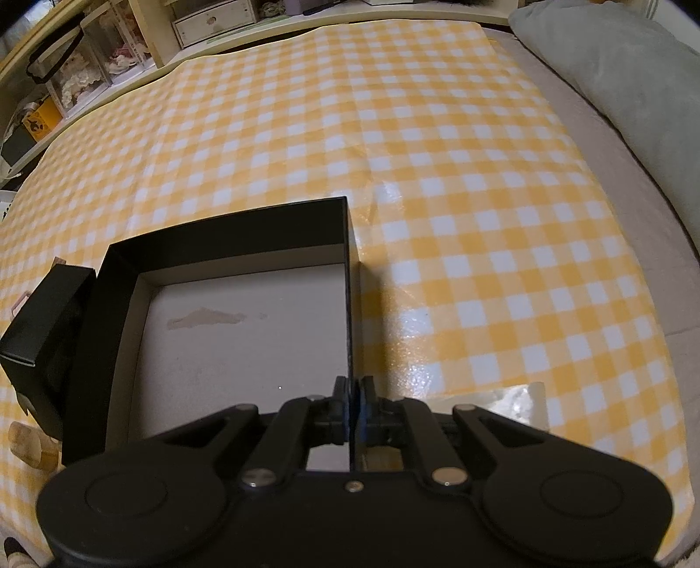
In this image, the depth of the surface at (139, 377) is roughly 0.22 m.
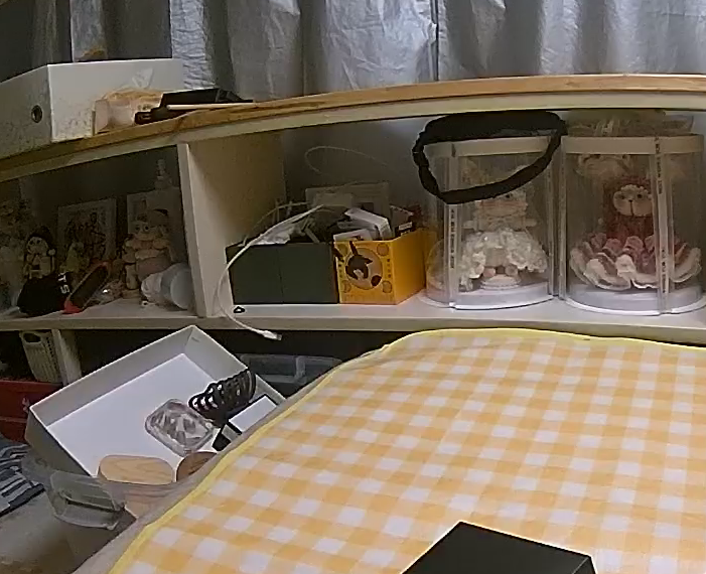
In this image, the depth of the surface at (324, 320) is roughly 0.99 m.
